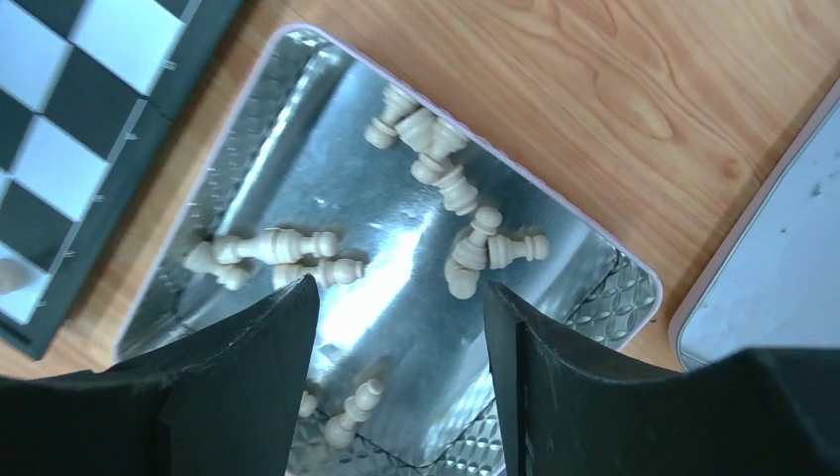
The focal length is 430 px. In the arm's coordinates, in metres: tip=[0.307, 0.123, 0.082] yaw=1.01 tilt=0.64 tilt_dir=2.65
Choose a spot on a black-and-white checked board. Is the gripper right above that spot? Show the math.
Black-and-white checked board: pixel (103, 59)
Where the gripper would land: (412, 243)
Offset right in the picture ≈ -0.127 m
Offset up in the picture ≈ 0.086 m
Picture right, in the arm's axes = (cos(yaw), sin(yaw)) = (cos(1.01), sin(1.01)) = (0.532, 0.847)
Picture up, in the arm's axes = (-sin(yaw), cos(yaw)) = (-0.847, 0.532)
Move = offset right × picture right + offset up × picture up = -0.127 × (0.532, 0.847) + 0.086 × (-0.847, 0.532) = (-0.140, -0.062) m
Target = tip + move = (0.307, 0.123) + (-0.140, -0.062) = (0.167, 0.061) m
Distance to move = √((-0.140)² + (-0.062)²) = 0.153 m
Lined up (within 0.02 m)? 0.153 ≥ 0.02, so no
